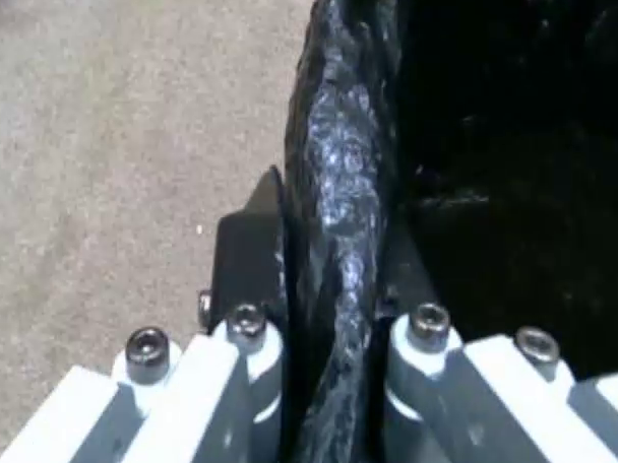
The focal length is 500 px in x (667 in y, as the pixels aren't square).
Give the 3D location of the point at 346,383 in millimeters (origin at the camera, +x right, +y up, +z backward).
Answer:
(6, -20, -91)

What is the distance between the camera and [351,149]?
10.8 centimetres

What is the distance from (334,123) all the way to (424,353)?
43 millimetres

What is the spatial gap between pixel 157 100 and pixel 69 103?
0.249ft

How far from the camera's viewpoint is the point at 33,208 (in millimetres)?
378

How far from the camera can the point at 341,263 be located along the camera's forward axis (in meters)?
0.10

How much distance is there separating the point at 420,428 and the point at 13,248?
374 mm

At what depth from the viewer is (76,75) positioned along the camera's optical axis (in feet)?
1.38

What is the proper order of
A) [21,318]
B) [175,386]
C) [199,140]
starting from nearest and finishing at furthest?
[175,386] → [21,318] → [199,140]

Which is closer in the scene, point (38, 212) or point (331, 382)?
point (331, 382)

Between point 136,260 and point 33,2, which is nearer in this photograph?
point 136,260

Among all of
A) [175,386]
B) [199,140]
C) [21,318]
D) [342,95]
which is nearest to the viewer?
[175,386]

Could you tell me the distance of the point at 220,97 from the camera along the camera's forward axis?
1.423ft

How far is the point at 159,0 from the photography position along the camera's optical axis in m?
0.46

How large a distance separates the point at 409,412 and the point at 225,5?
43.4cm

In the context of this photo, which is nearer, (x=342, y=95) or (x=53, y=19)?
(x=342, y=95)

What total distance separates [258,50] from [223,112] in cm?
6.1

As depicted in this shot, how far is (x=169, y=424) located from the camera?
6.7cm

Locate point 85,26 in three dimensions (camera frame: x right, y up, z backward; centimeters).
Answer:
(-20.8, 14.4, -43.9)

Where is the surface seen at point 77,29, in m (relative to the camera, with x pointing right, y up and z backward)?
(-0.215, 0.141, -0.436)

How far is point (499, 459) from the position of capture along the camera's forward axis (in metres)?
0.07

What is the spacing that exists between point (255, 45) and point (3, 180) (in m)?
0.24

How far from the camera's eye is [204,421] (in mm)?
68
